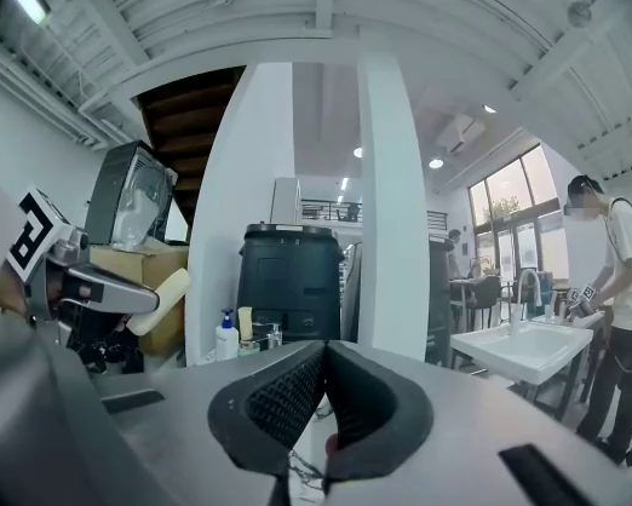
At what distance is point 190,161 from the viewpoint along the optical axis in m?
2.00

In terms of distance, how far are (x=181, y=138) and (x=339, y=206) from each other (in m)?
4.94

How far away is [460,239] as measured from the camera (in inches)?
186.03

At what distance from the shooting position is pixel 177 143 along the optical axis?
1.76 meters

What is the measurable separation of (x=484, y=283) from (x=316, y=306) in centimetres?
237.6

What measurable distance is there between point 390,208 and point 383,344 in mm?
486

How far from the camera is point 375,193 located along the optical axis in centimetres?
63.7

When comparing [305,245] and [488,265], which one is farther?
[488,265]

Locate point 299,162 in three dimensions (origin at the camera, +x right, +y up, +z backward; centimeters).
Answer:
(-52.1, 277.8, -531.0)

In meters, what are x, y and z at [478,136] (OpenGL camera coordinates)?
(4.742, 3.476, -3.682)

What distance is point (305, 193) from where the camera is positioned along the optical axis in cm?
613.2

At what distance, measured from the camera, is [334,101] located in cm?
340.2

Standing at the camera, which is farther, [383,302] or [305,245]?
[305,245]

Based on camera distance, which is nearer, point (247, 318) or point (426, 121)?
point (247, 318)

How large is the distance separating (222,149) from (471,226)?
6.74 m

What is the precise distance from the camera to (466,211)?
4869 millimetres

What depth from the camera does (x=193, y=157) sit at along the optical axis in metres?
2.00

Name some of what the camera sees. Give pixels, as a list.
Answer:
- person [622,299]
